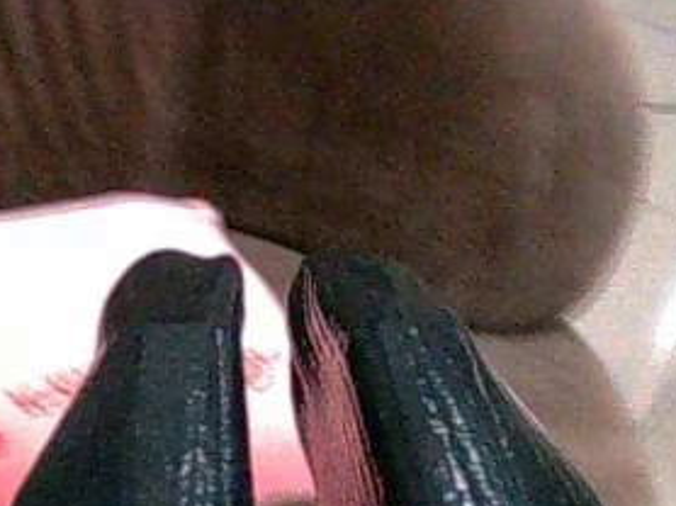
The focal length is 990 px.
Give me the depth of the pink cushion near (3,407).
0.426 m

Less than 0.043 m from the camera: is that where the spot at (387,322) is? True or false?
false

